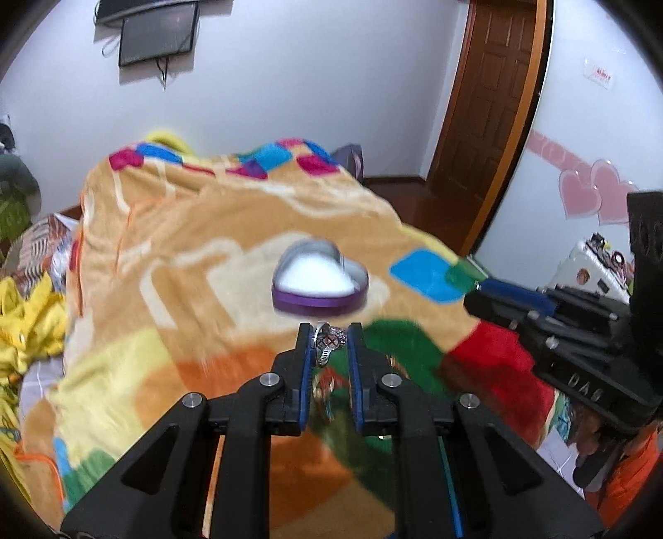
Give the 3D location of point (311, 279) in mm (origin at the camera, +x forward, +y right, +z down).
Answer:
(275, -22, 13)

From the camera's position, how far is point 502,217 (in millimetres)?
1023

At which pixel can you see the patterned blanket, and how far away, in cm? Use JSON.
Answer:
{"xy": [199, 232], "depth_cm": 30.9}

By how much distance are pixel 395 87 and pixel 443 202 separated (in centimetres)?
105.1

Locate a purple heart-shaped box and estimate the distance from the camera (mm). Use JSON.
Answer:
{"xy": [319, 276], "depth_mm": 280}

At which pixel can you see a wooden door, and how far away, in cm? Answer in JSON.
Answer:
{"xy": [489, 91], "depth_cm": 125.8}

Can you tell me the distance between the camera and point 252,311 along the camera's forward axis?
0.251 meters

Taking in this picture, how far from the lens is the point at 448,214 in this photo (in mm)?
1867

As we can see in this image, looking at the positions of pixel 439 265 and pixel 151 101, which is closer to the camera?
pixel 439 265

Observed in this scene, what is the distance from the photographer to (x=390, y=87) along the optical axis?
1440 mm

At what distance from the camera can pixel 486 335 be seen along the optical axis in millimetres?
241

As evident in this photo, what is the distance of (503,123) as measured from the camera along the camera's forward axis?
127.5 cm

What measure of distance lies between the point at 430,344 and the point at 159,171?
61.3cm

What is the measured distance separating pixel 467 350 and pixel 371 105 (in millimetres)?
1746

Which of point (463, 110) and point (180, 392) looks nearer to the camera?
point (180, 392)

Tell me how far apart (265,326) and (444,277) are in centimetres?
23.7

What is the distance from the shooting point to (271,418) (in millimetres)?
64

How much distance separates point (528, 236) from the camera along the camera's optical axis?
90.4 centimetres

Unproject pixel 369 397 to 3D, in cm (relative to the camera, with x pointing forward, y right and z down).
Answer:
(7.1, 1.1, 4.0)

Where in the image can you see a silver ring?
[327,342]

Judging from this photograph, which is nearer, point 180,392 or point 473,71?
point 180,392
